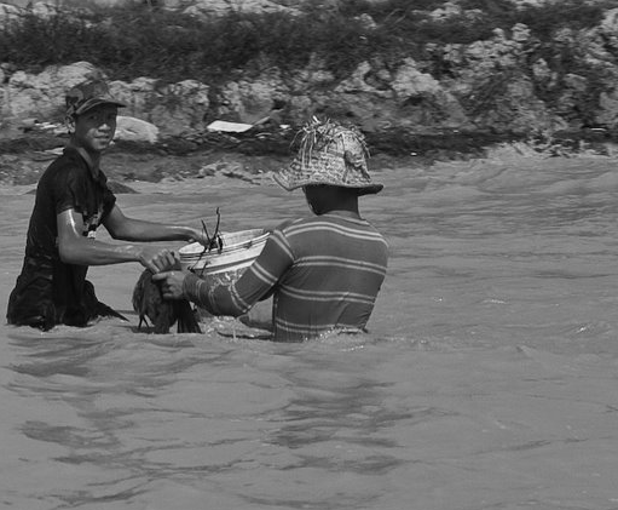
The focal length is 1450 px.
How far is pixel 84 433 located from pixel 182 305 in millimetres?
1556

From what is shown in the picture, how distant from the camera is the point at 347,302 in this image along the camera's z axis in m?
6.39

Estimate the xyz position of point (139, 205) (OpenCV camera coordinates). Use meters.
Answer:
(-1.63, -0.48, 13.90)

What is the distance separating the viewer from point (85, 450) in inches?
213

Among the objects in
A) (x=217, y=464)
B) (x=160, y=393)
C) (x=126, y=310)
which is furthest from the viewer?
(x=126, y=310)

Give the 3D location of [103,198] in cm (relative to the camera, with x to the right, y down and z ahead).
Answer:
(-102, -28, 717)

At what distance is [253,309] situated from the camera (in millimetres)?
7624

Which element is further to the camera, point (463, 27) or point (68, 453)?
point (463, 27)

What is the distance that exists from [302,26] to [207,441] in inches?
519

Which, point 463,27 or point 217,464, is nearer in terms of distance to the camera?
point 217,464

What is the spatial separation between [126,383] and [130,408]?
1.49 feet

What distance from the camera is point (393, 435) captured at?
557 centimetres

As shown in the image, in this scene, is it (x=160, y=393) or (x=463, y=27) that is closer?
(x=160, y=393)

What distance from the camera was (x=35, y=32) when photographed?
58.1 feet

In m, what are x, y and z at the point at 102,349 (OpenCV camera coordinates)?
(-1.01, 0.46, 7.09)

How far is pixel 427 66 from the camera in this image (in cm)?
1817

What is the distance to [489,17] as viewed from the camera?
748 inches

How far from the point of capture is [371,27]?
1859 centimetres

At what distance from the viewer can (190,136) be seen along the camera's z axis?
16.5 meters

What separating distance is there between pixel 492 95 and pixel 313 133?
12014mm

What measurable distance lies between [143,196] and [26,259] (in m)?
7.24

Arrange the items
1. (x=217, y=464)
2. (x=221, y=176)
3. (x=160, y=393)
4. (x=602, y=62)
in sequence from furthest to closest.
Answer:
(x=602, y=62) > (x=221, y=176) > (x=160, y=393) > (x=217, y=464)

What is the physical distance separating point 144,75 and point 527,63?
4807 mm
